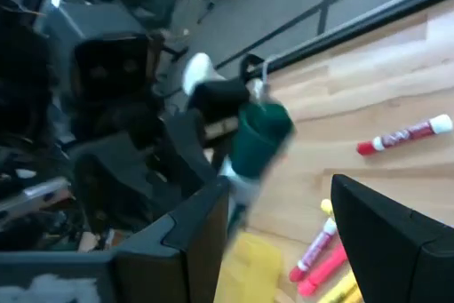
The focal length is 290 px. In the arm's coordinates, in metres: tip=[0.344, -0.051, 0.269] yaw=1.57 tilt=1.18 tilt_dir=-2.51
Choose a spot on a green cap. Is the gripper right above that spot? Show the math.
Green cap: pixel (261, 137)
Where the gripper would land: (285, 190)
Error right in the picture ≈ 0.013 m, after correcting for the viewing angle (in raw pixels, the point is left of the landing spot)
Error up in the picture ≈ 0.010 m
Picture right, in the arm's axes = (cos(yaw), sin(yaw)) = (cos(1.57), sin(1.57)) = (0.001, 1.000)
Picture up, in the arm's axes = (-sin(yaw), cos(yaw)) = (-1.000, 0.001)
Move = error right × picture right + error up × picture up = 0.013 × (0.001, 1.000) + 0.010 × (-1.000, 0.001) = (-0.010, 0.013) m
Goal = tip + move = (0.344, -0.051) + (-0.010, 0.013) = (0.334, -0.038) m
Length of the move = √((-0.010)² + 0.013²) = 0.016 m
Lined up (within 0.02 m)? 0.016 < 0.02, so yes
